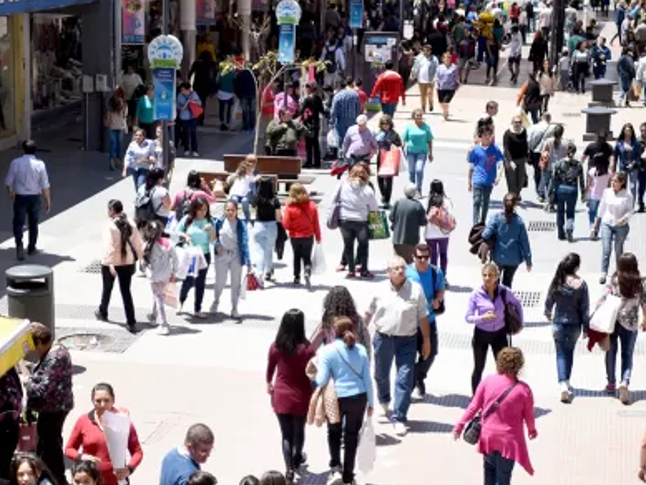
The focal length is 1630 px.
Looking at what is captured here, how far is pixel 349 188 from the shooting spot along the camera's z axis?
1967cm

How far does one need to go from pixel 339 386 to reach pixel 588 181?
36.5 ft

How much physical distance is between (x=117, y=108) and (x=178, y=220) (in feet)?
30.2

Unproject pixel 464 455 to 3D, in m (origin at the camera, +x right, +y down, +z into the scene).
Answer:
(1.21, 1.82, 13.89)

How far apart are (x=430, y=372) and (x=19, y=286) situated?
4.22 metres

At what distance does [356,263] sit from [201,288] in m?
3.09

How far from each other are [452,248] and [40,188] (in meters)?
5.68

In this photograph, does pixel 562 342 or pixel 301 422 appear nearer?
pixel 301 422

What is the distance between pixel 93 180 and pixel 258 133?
3256 millimetres

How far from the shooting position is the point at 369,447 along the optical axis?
12.6 metres

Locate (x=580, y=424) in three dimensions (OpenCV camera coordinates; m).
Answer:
(2.35, 1.66, 14.85)

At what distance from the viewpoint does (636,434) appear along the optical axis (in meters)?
14.5

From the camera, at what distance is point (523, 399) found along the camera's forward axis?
11663 millimetres

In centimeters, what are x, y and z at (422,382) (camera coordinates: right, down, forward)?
(94, 133, 1539)

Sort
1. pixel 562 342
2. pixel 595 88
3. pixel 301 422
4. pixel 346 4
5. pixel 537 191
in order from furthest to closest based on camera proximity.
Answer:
1. pixel 346 4
2. pixel 595 88
3. pixel 537 191
4. pixel 562 342
5. pixel 301 422

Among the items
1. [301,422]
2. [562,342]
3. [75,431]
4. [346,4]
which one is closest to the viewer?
[75,431]

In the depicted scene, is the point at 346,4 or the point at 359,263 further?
the point at 346,4

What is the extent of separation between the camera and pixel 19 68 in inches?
1153

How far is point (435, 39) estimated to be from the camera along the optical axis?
42278 mm

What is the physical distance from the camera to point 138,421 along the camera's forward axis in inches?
573

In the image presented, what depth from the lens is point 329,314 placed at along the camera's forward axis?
12.8 m

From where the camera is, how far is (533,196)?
26172 millimetres

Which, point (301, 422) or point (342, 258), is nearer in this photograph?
point (301, 422)
